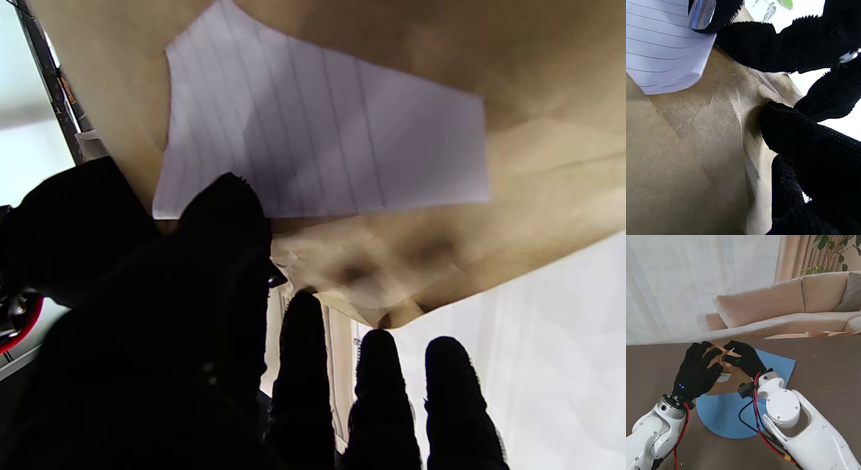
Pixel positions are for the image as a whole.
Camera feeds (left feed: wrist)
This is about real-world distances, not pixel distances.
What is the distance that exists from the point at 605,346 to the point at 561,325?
0.045 metres

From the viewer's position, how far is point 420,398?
622mm

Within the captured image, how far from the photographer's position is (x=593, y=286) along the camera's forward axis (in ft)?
1.284

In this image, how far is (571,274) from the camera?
0.403 meters

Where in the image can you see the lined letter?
(318, 138)

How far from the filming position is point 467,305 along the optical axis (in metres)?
0.501

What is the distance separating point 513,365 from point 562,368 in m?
0.056

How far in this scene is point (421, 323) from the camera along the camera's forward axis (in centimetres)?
56.5

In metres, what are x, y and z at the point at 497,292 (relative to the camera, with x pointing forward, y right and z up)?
(0.465, 0.241, -0.075)

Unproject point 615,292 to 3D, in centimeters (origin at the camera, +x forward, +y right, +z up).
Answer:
(38.0, 32.1, -6.2)

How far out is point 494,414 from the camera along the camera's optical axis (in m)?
0.528

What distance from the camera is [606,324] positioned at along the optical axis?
0.395m

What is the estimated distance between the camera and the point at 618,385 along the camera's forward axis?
40.5cm

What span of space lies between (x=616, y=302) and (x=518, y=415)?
22.1cm

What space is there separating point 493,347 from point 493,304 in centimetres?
7.0
